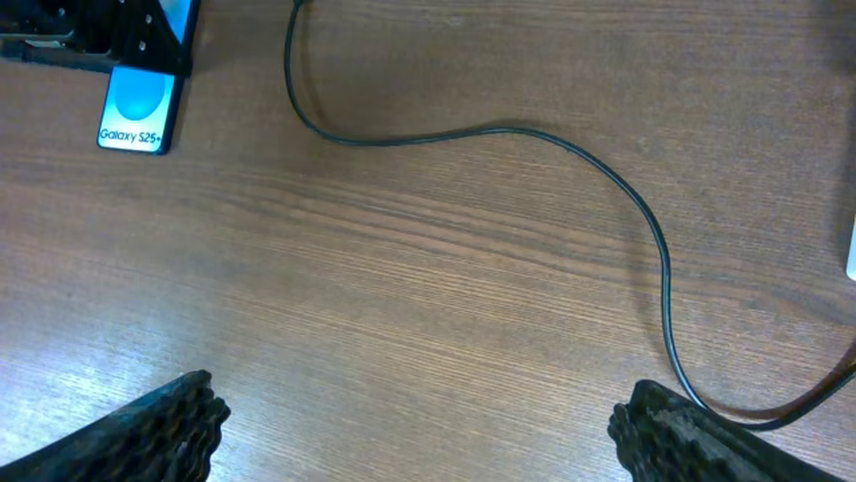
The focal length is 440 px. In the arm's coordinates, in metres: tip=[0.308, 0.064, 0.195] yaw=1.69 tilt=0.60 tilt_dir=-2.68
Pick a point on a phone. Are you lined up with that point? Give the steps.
Phone: pixel (143, 91)
Spot straight below the gripper: (494, 332)
Gap right in the picture ≈ -0.302 m
Gap up in the picture ≈ 0.202 m
Picture right, in the arm's axes = (cos(yaw), sin(yaw)) = (cos(1.69), sin(1.69)) = (-0.119, 0.993)
Picture up, in the arm's axes = (-sin(yaw), cos(yaw)) = (-0.993, -0.119)
Move = gap right × picture right + gap up × picture up = -0.302 × (-0.119, 0.993) + 0.202 × (-0.993, -0.119) = (-0.165, -0.324) m
New position = tip + move = (0.308, 0.064) + (-0.165, -0.324) = (0.143, -0.260) m
Length of the move = √((-0.165)² + (-0.324)²) = 0.364 m
Lined up (within 0.02 m)? 0.364 ≥ 0.02, so no
